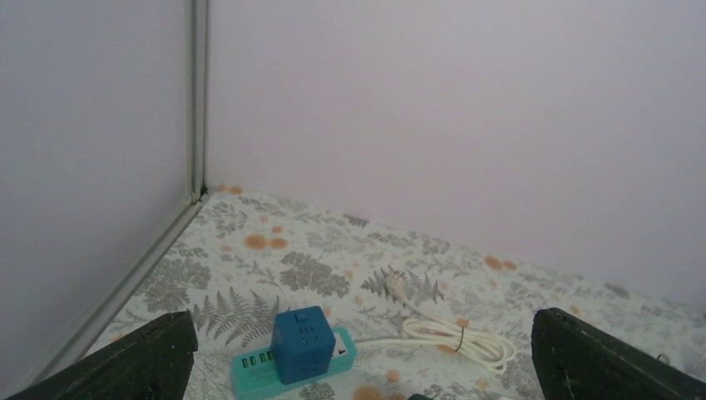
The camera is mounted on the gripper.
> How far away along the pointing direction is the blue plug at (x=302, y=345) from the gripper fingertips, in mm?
224
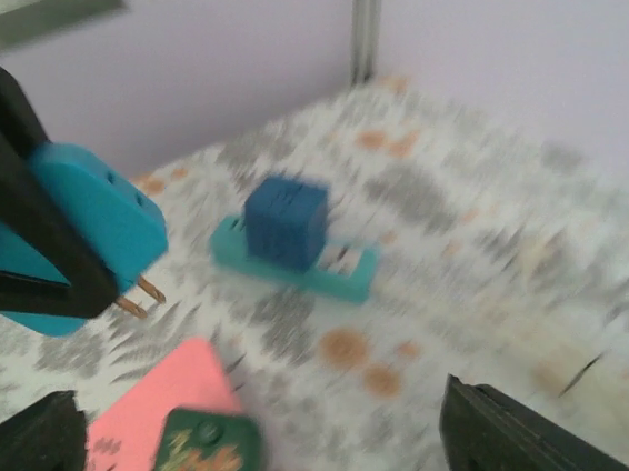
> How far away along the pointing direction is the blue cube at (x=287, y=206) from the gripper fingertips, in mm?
305
